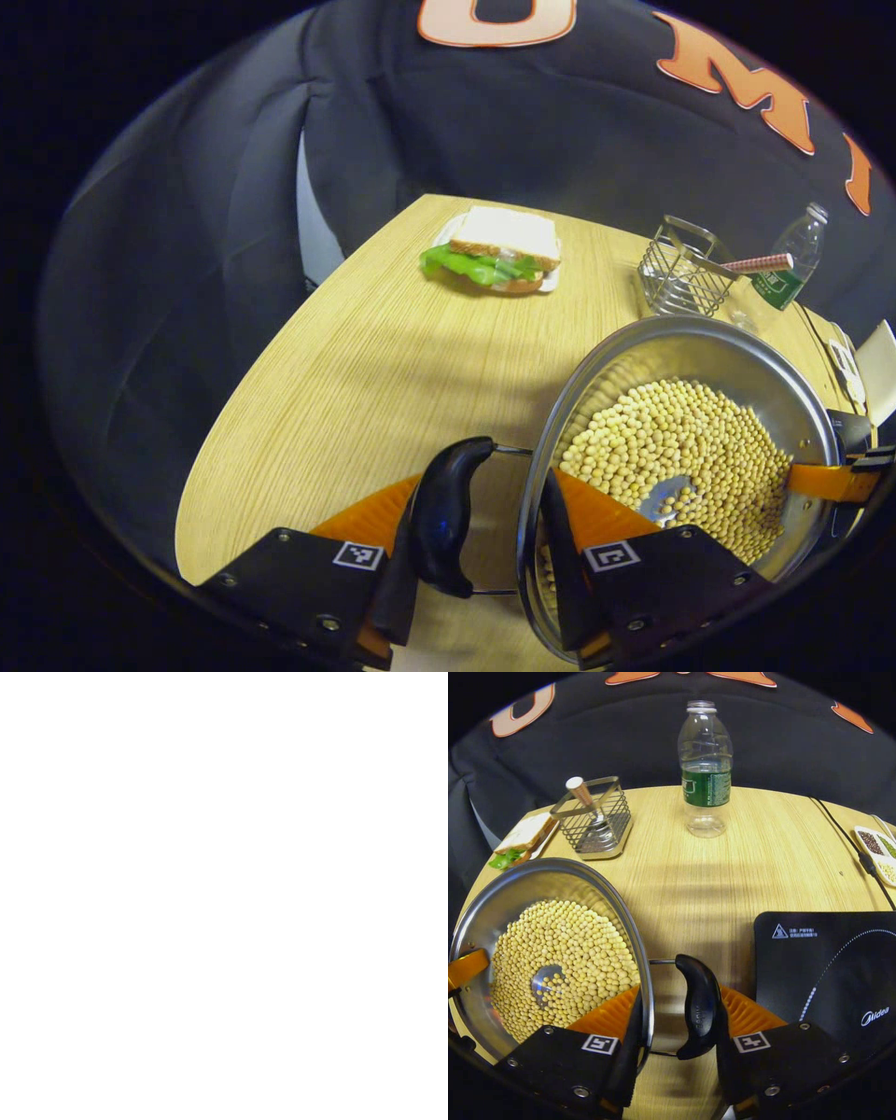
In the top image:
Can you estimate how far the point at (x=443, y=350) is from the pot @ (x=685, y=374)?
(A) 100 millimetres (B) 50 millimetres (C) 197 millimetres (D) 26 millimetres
(C)
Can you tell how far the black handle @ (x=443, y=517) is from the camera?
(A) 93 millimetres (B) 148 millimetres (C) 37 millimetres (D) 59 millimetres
(A)
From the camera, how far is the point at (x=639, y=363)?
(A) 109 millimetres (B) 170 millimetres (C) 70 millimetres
(B)
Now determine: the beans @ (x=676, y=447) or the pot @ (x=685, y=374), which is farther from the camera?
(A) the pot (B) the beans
(A)
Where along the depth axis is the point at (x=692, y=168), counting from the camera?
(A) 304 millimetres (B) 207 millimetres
(A)
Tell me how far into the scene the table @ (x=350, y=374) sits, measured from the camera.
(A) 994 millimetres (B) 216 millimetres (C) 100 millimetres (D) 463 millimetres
(B)
